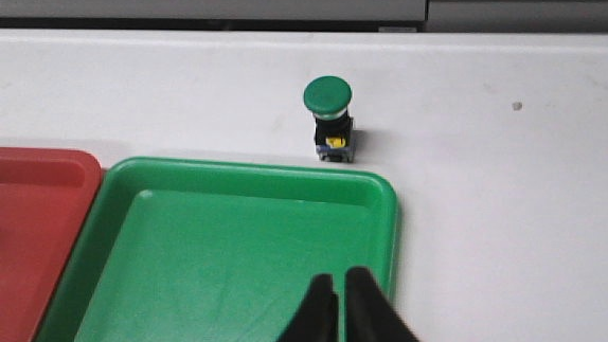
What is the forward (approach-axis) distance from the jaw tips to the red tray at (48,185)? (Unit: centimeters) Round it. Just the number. 34
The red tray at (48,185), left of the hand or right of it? left
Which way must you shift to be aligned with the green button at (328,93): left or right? left
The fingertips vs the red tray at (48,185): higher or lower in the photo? lower
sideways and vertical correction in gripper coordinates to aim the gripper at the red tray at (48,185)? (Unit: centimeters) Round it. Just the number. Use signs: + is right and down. -27, 11
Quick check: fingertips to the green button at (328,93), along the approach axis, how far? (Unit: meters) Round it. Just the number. 0.30
